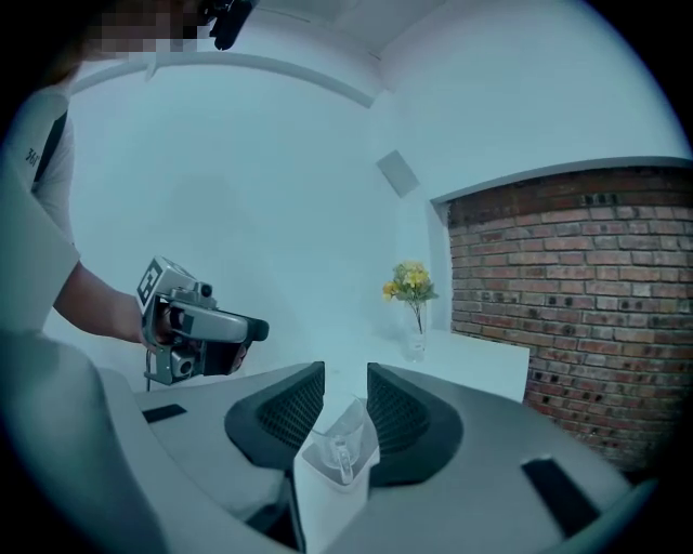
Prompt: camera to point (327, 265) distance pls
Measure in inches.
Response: 23.9 in

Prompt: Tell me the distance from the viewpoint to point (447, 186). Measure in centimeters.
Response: 64.3 cm

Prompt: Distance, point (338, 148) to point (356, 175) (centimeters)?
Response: 15.3 cm

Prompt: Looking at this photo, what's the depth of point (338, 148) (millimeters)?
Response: 625 mm

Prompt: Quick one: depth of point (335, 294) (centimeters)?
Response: 62.5 cm

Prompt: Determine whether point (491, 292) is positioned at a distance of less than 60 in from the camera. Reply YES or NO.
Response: YES

